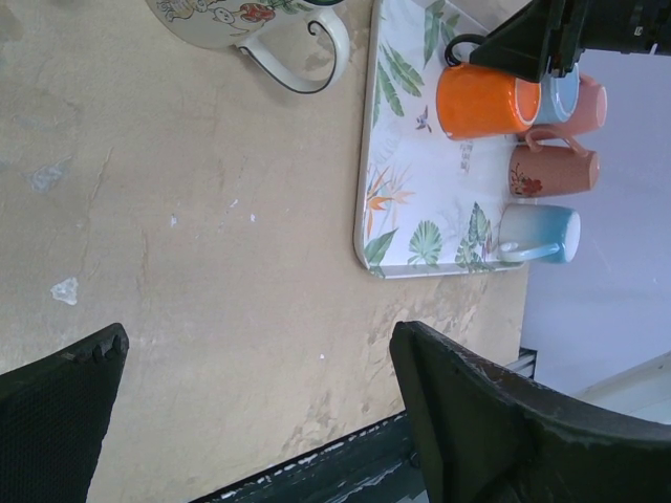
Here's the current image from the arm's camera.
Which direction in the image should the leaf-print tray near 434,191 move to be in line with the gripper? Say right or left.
Left

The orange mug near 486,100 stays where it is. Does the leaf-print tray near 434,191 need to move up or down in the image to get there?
Up

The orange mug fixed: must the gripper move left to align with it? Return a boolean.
False

